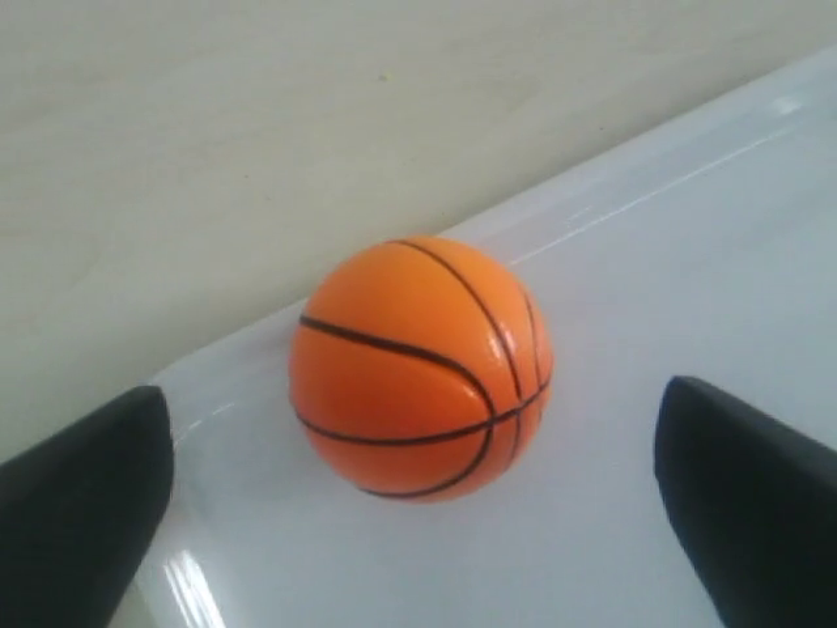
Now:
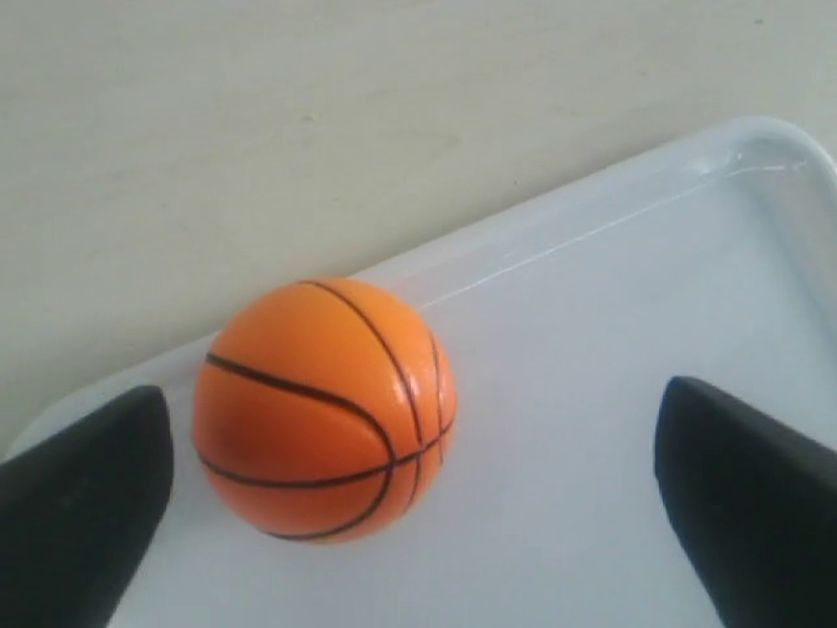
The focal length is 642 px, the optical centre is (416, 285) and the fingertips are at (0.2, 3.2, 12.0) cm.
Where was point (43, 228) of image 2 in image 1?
[133, 205]
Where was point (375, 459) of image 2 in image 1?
[475, 416]
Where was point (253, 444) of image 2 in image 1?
[349, 402]
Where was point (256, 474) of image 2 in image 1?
[353, 432]
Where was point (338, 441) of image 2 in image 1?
[434, 398]
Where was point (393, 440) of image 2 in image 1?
[492, 396]
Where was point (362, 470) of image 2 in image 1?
[461, 427]
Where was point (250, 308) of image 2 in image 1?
[340, 269]
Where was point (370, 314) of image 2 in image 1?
[462, 271]
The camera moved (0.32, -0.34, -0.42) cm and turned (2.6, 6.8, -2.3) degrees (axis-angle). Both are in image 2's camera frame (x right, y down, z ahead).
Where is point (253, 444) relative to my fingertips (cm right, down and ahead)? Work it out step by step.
Same point in image 1: (349, 402)
Lens distortion: small
With the camera's turn undone = (349, 402) rotated by (-2.6, -6.8, 2.3) degrees = (264, 431)
Shift in y = 431 - 444 = -13 px
Pixels from centre = 431 - 285 = 146 px
Depth = (focal length * move down - pixels from centre * move ahead) / shift = (642 * (-0.34) - 146 * (-0.42)) / (-13) = (-218.28 - (-61.32)) / (-13) = -156.96 / (-13) = 12.1 cm
Right of the camera = (x - centre x) * depth / focal length = (253 - 416) * 12.1 / 642 = -3.1 cm
Down from the camera = (y - centre y) * depth / focal length = (444 - 285) * 12.1 / 642 = 3.0 cm
Offset = (right, down, depth) - fingertips = (-3.1, 3.0, 12.1) - (0.2, 3.2, 12.0) = (-3.3, -0.2, 0.1) cm
If I closed now, would that point be between the fingertips? maybe
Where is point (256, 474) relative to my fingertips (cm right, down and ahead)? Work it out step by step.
Same point in image 1: (353, 432)
Lens distortion: small, but there's too little parallax to triangulate reliably
Estimated depth ~ 12.4 cm
Right of the camera = (x - centre x) * depth / focal length = (256 - 416) * 12.4 / 642 = -3.1 cm
Down from the camera = (y - centre y) * depth / focal length = (474 - 285) * 12.4 / 642 = 3.7 cm
Offset = (right, down, depth) - fingertips = (-3.1, 3.7, 12.4) - (0.2, 3.2, 12.0) = (-3.3, 0.5, 0.4) cm
If I closed now, would that point be between the fingertips? maybe
